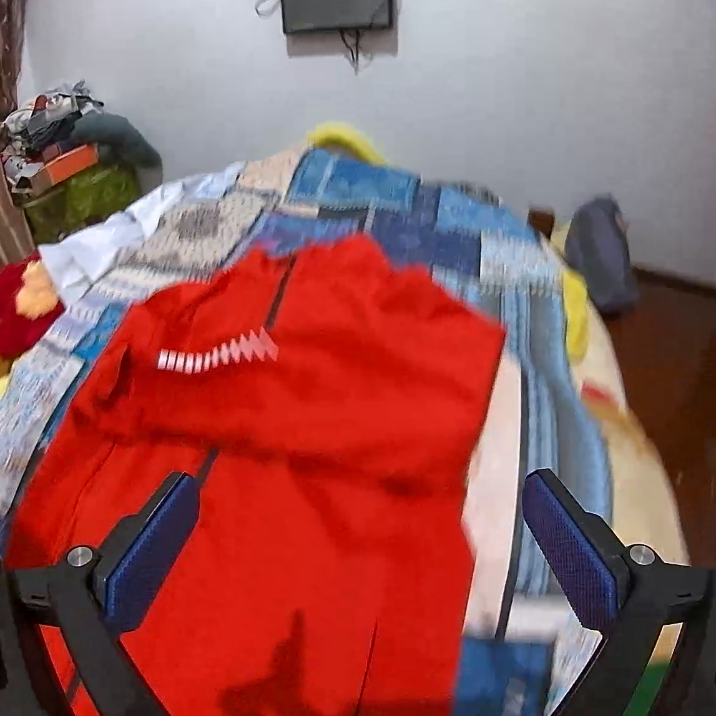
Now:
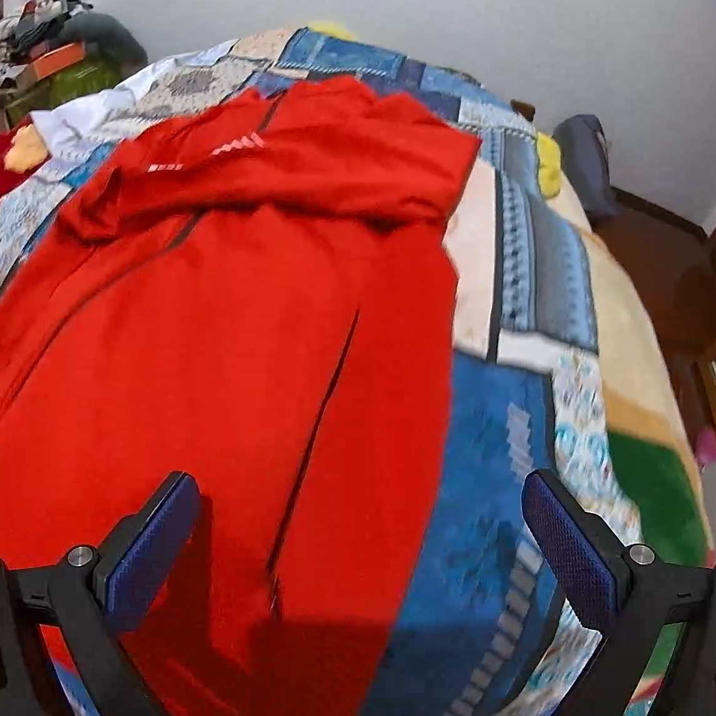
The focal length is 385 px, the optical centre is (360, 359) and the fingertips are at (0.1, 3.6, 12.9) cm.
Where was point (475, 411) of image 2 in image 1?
[478, 693]
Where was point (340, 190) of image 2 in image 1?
[358, 449]
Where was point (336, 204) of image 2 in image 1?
[354, 464]
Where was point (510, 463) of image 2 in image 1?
out of view
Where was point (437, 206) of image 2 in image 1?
[459, 459]
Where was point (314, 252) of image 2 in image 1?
[333, 539]
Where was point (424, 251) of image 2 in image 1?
[443, 535]
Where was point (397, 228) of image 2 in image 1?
[416, 492]
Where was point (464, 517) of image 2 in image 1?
out of view
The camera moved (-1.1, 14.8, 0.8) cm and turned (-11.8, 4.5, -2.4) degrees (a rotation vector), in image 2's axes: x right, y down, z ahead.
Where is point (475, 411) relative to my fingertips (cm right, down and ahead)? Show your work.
Match in image 1: (478, 693)
Lens distortion: too large to triangulate
Depth ≈ 20.0 cm
Right of the camera ≈ 6.2 cm
Down from the camera ≈ 2.8 cm
From the fingertips = (right, down, depth) - fingertips = (6.2, 2.8, 20.0) - (0.1, 3.6, 12.9) = (6.1, -0.8, 7.1) cm
Is that point where the fingertips would close? no
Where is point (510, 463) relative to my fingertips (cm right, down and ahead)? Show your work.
Match in image 1: out of view, so can't triangulate
Depth ≈ 17.8 cm
Right of the camera ≈ 7.6 cm
Down from the camera ≈ 5.2 cm
From the fingertips = (right, down, depth) - fingertips = (7.6, 5.2, 17.8) - (0.1, 3.6, 12.9) = (7.5, 1.6, 4.9) cm
Is that point where the fingertips would close? no
